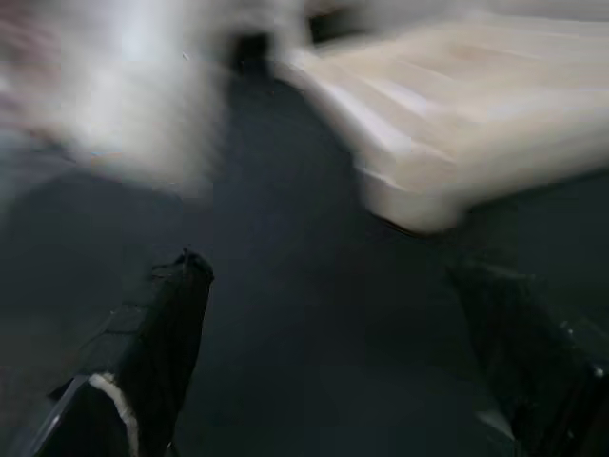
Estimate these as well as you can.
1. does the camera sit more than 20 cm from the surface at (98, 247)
Yes
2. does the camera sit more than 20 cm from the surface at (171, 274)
No
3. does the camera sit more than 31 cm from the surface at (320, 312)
No
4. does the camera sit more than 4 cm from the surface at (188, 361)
Yes
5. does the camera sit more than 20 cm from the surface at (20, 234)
Yes
